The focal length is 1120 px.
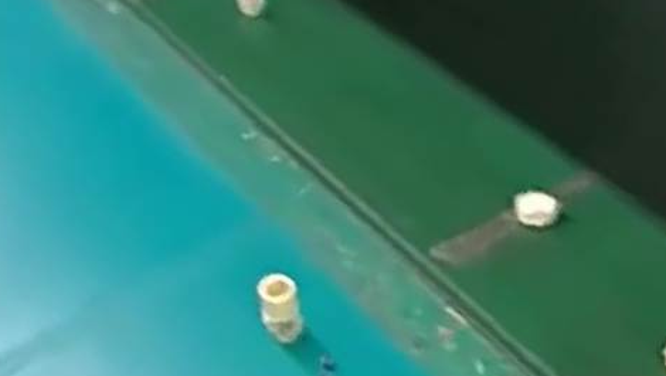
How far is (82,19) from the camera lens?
0.933m

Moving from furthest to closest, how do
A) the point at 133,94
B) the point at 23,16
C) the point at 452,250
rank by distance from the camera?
1. the point at 23,16
2. the point at 133,94
3. the point at 452,250

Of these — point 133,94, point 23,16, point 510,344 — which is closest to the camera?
point 510,344

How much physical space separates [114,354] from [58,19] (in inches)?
15.02

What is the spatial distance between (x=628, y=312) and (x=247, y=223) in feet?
0.786

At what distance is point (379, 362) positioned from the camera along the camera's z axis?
0.615m

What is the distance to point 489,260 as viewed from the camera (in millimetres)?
683

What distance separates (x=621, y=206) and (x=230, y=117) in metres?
0.281

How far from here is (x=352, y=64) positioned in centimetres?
90.0

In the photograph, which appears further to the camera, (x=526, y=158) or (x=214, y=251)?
(x=526, y=158)

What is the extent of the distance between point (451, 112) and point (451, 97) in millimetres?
13

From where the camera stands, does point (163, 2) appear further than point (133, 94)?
Yes

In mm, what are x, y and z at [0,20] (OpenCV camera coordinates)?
(-276, -139, 934)

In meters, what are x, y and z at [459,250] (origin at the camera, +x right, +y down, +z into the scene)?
(0.078, 0.038, 0.692)

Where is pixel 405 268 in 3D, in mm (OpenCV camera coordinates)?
(44, 49, 678)

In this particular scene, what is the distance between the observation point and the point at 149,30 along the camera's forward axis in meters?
0.911

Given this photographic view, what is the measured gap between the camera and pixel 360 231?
70.7 cm

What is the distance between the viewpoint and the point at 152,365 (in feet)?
2.094

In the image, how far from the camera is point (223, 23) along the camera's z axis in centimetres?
92.1

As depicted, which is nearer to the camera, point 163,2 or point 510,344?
point 510,344

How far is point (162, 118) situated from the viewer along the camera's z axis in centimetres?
81.5

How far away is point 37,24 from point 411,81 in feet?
1.021

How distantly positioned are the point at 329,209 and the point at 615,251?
18.2cm
